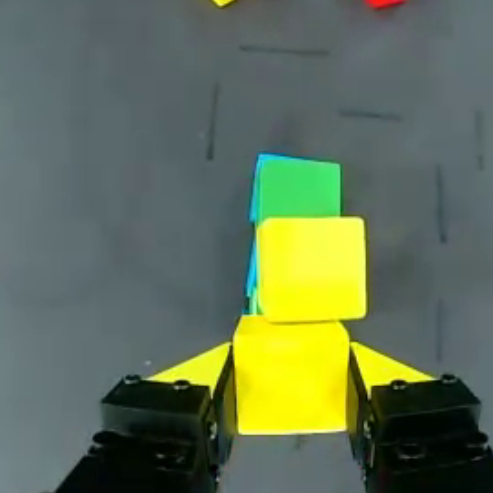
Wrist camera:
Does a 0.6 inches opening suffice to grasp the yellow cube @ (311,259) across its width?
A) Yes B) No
B)
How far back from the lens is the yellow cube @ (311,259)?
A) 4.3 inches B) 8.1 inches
A)
